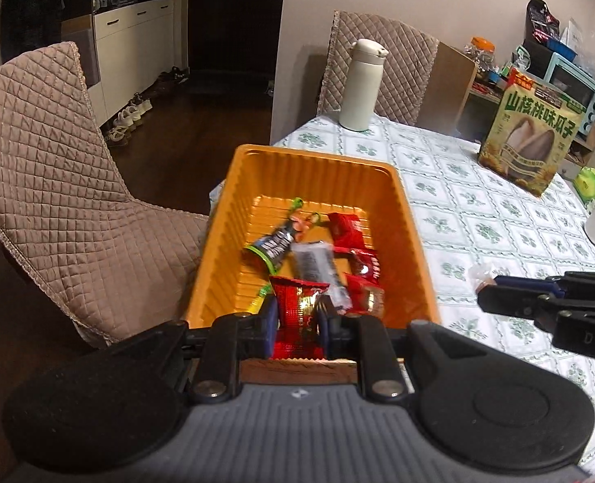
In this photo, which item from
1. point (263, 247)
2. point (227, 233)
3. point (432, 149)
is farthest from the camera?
point (432, 149)

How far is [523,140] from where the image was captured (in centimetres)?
47.9

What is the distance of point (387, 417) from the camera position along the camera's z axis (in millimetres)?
52

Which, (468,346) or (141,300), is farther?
(141,300)

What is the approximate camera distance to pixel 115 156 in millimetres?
1644

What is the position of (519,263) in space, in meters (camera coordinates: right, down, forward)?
(0.352, 0.040, 0.389)

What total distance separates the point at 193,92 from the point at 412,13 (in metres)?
1.992

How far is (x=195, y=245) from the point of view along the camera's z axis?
0.746 meters

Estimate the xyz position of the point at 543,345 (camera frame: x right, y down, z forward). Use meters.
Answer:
(0.332, 0.147, 0.293)

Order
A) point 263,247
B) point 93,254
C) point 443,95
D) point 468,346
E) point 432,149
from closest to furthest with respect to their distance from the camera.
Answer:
point 468,346
point 263,247
point 432,149
point 93,254
point 443,95

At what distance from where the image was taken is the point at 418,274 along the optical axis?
0.279 metres

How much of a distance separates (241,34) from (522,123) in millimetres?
2747

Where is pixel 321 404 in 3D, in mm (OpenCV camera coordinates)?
(5, 35, 58)

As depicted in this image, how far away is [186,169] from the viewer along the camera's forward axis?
160.7 centimetres

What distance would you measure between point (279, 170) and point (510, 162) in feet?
1.686

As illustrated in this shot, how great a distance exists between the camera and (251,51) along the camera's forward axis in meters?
2.470

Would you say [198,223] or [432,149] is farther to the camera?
[198,223]

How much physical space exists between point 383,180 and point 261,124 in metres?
1.834

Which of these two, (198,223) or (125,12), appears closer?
(198,223)

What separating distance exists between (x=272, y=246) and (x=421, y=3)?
1348mm

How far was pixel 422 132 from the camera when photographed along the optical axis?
632 millimetres

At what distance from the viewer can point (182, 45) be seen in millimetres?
2389

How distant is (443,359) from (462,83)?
1.192 meters
